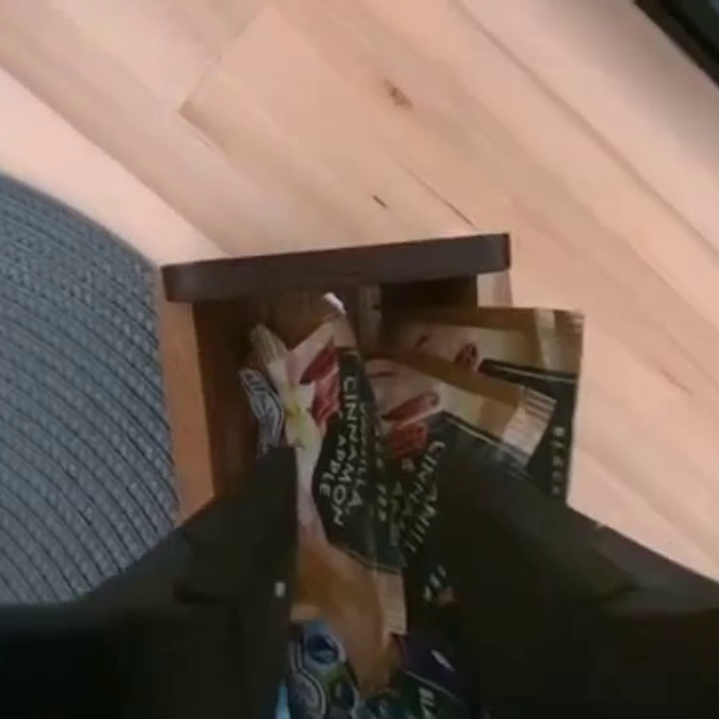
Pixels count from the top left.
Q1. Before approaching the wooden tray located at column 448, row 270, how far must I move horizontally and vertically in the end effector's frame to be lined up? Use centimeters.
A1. right: 1.6 cm, up: 2.8 cm

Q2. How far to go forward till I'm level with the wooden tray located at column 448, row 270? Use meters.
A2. approx. 0.030 m

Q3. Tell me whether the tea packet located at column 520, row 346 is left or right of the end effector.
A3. right

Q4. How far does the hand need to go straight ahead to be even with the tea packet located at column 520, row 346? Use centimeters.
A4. approx. 2.1 cm

